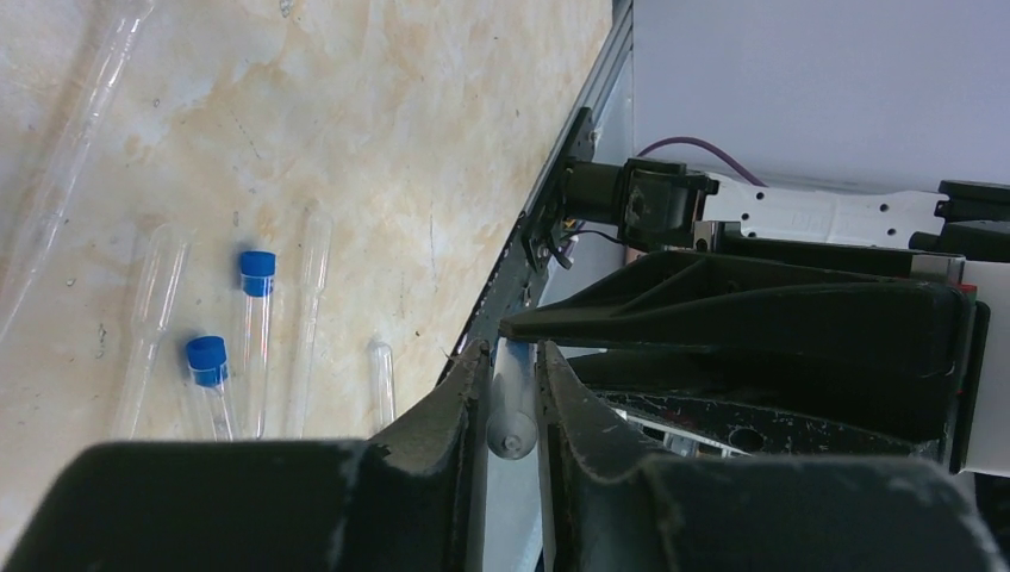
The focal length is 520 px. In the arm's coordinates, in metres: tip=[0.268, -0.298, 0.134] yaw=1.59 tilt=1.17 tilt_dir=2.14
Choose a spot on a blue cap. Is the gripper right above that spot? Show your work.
Blue cap: at (257, 262)
Spot straight below the gripper: (513, 352)
Gap right in the picture ≈ 0.011 m (measured parallel to the ground, though from here the point appears left of the landing spot)
Gap up in the picture ≈ 0.006 m
Picture right, in the arm's axes = (cos(yaw), sin(yaw)) = (cos(1.59), sin(1.59)) = (-0.019, 1.000)
Picture up, in the arm's axes = (-sin(yaw), cos(yaw)) = (-1.000, -0.019)
Move = gap right * picture right + gap up * picture up = 0.011 * (-0.019, 1.000) + 0.006 * (-1.000, -0.019) = (-0.006, 0.011) m
Goal = tip + move = (0.268, -0.298) + (-0.006, 0.011) = (0.262, -0.287) m
Distance to move = sqrt((-0.006)^2 + 0.011^2) = 0.013 m
Lined up (within 0.02 m)? 0.013 < 0.02, so yes
